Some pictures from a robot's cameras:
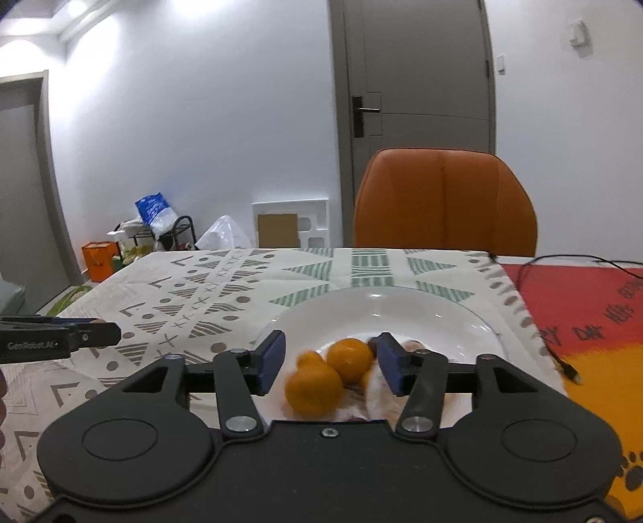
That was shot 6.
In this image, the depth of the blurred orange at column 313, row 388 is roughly 19.3 centimeters.
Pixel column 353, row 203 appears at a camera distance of 165.4 centimeters.
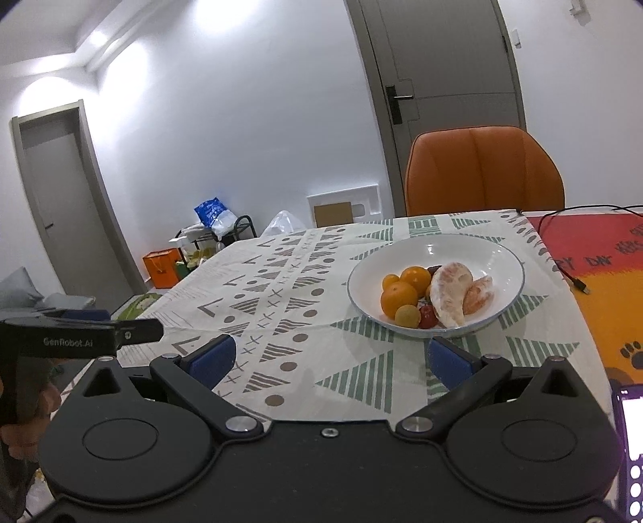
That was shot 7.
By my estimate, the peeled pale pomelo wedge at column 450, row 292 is 28.8 centimeters from the camera.
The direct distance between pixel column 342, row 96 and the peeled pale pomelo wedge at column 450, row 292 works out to 161.2 centimeters.
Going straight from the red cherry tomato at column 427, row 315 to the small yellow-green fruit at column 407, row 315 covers 2.2 centimeters.
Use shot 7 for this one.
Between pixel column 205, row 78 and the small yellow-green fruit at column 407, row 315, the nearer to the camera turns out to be the small yellow-green fruit at column 407, row 315.
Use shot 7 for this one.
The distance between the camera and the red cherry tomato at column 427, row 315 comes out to 28.1 centimeters.
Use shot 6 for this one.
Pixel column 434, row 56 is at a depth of 124.6 centimeters.
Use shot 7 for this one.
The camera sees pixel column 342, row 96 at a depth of 154.5 centimeters.
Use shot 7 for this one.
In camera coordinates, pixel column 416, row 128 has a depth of 153.1 centimeters.
